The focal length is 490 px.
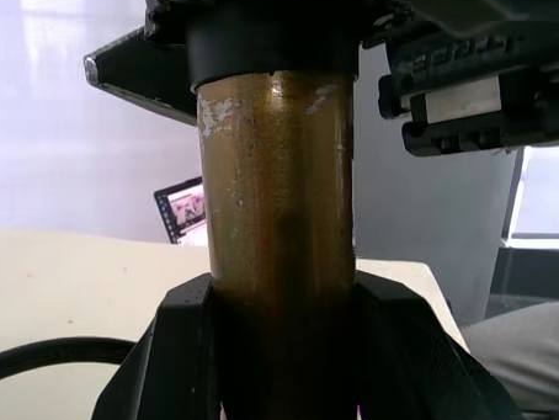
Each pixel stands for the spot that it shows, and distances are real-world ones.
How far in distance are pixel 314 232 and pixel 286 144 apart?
0.047 feet

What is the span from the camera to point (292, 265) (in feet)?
0.252

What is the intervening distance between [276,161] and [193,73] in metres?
0.021

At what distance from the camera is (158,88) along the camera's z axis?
0.097 m

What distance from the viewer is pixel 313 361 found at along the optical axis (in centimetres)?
8.0

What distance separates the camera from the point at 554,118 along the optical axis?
105 mm

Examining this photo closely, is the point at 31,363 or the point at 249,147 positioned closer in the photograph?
the point at 249,147

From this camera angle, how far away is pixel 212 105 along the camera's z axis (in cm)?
7.6

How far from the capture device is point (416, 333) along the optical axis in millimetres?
70

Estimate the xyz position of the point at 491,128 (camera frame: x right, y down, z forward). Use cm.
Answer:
(4.6, -1.8, 11.1)

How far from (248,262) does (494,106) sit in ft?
0.218

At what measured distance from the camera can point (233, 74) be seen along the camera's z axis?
7.3cm

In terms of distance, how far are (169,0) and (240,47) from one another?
1.2 cm

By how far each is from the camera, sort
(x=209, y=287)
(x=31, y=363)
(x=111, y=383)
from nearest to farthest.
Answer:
(x=111, y=383) → (x=209, y=287) → (x=31, y=363)

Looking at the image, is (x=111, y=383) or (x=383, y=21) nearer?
(x=111, y=383)

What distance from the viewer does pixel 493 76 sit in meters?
0.104

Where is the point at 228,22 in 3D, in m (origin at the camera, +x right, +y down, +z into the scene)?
(-0.008, -0.027, 0.072)

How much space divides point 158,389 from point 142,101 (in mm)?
59

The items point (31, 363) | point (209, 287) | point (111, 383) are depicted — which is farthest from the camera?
point (31, 363)

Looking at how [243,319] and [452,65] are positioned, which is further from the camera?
[452,65]

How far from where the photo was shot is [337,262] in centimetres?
8.0

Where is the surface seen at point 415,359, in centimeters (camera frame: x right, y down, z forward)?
(1.8, 2.0, 6.6)
